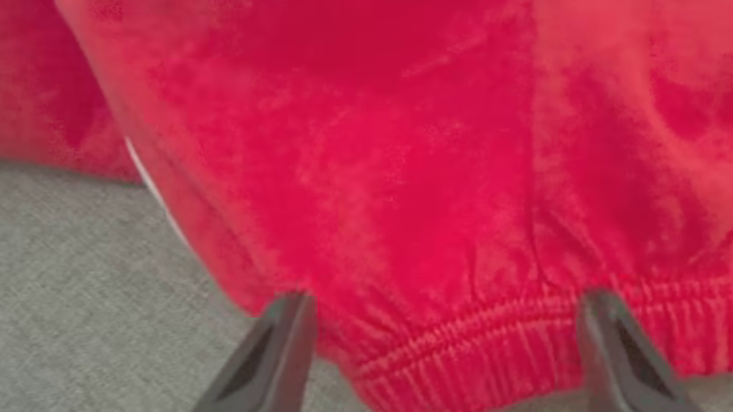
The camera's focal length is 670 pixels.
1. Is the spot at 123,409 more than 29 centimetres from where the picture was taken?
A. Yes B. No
B
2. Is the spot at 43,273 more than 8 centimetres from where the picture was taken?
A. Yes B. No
A
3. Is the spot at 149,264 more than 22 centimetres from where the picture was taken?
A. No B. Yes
A
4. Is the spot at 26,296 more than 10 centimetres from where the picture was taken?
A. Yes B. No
A
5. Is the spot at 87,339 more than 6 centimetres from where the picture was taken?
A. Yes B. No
A
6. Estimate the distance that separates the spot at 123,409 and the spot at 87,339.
18 millimetres
